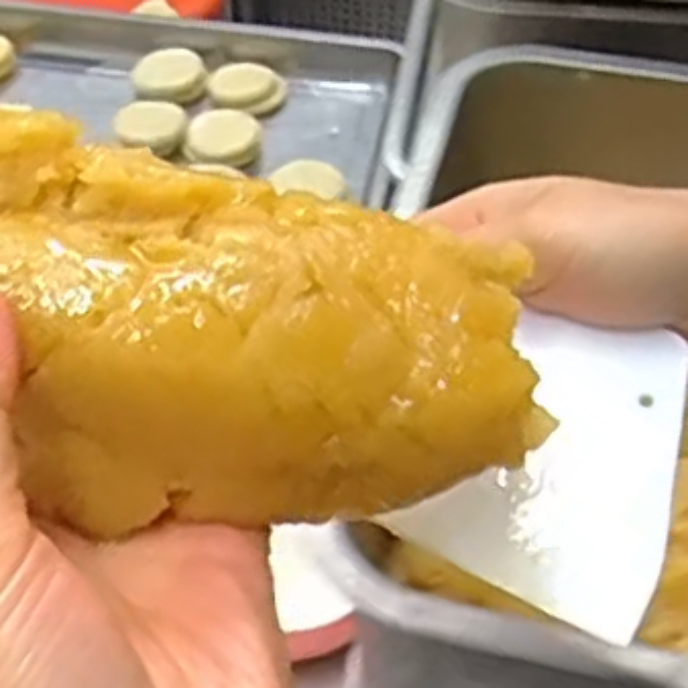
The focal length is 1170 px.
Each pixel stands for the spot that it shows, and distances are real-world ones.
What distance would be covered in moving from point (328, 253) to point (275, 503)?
0.183 ft

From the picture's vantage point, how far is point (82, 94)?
3.587ft

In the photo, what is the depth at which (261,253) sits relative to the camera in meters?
0.24

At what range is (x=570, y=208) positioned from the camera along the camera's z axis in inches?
12.74

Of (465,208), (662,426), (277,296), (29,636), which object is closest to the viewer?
(29,636)

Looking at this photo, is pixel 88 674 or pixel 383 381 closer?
pixel 88 674

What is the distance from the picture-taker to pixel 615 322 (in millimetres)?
326

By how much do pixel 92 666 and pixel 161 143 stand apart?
82.8 centimetres

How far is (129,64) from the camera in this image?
1090 millimetres

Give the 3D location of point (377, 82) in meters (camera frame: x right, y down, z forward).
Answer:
(0.032, -0.247, 1.086)

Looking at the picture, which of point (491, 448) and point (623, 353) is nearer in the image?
point (491, 448)

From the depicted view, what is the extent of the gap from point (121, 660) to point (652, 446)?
0.510ft

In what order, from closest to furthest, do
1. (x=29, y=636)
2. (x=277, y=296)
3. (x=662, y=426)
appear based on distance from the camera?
(x=29, y=636) < (x=277, y=296) < (x=662, y=426)

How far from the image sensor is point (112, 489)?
0.26 meters

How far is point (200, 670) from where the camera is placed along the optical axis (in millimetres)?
230

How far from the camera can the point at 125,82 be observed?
108.8 cm

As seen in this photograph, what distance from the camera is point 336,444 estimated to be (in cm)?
24.8

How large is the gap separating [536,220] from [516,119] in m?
0.34

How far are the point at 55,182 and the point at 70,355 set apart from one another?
43mm

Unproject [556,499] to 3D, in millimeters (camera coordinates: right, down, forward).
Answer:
(54, 39, 301)

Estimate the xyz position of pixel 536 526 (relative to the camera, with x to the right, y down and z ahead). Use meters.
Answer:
(0.048, 0.045, 0.298)

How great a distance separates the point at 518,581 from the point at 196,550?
82mm

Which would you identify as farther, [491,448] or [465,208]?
[465,208]
